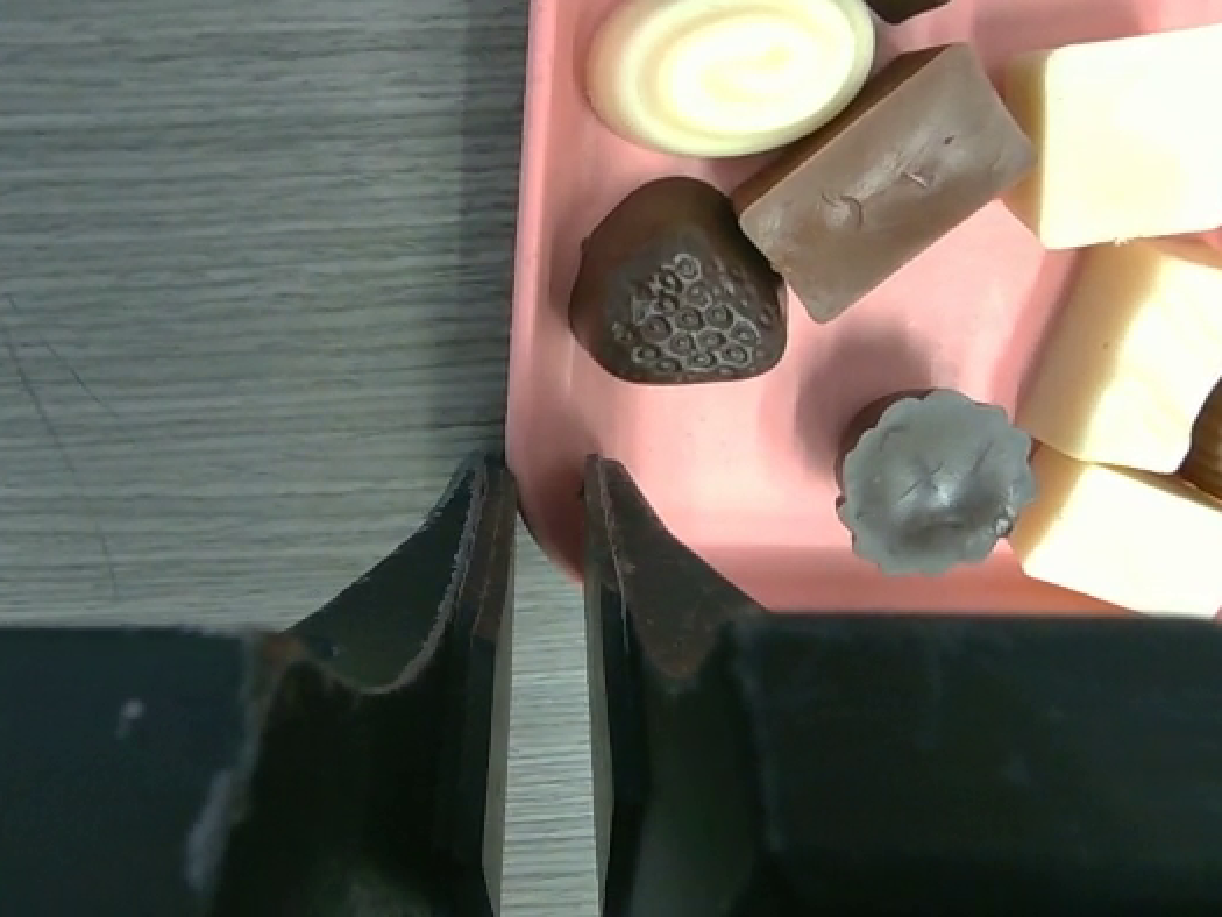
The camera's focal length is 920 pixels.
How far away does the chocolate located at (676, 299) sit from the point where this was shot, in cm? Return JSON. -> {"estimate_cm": 12.4}
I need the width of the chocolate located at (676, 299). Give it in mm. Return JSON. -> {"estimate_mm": 27}
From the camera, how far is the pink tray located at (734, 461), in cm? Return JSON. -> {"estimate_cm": 15.2}
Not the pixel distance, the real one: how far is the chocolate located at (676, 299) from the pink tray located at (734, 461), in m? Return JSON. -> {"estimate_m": 0.040}
